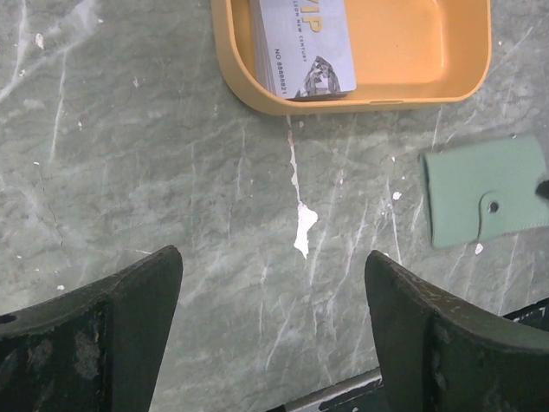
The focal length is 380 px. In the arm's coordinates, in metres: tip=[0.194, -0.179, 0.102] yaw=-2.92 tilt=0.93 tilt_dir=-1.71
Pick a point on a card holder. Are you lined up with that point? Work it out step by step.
Card holder: at (483, 177)
Going straight down, the gripper lands at: (212, 231)
Error right in the picture ~ 0.221 m
Error up in the picture ~ 0.039 m
Picture right, in the arm's axes = (cos(yaw), sin(yaw)) = (cos(-2.92), sin(-2.92)) = (-0.976, -0.220)
Picture up, in the arm's axes = (-sin(yaw), cos(yaw)) = (0.220, -0.976)
Move = error right * picture right + error up * picture up = 0.221 * (-0.976, -0.220) + 0.039 * (0.220, -0.976) = (-0.207, -0.087) m
New position = tip + move = (0.194, -0.179) + (-0.207, -0.087) = (-0.013, -0.266) m
Length of the move = sqrt((-0.207)**2 + (-0.087)**2) = 0.225 m
Lined up (within 0.02 m)? 0.225 >= 0.02, so no
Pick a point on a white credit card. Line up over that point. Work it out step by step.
White credit card: at (307, 51)
Going straight down, the gripper lands at: (212, 231)
Error right in the picture ~ 0.046 m
Error up in the picture ~ 0.107 m
Picture right, in the arm's axes = (cos(yaw), sin(yaw)) = (cos(-2.92), sin(-2.92)) = (-0.976, -0.220)
Picture up, in the arm's axes = (-sin(yaw), cos(yaw)) = (0.220, -0.976)
Move = error right * picture right + error up * picture up = 0.046 * (-0.976, -0.220) + 0.107 * (0.220, -0.976) = (-0.021, -0.115) m
New position = tip + move = (0.194, -0.179) + (-0.021, -0.115) = (0.173, -0.294) m
Length of the move = sqrt((-0.021)**2 + (-0.115)**2) = 0.117 m
Already lined up (within 0.02 m)? 0.117 >= 0.02, so no
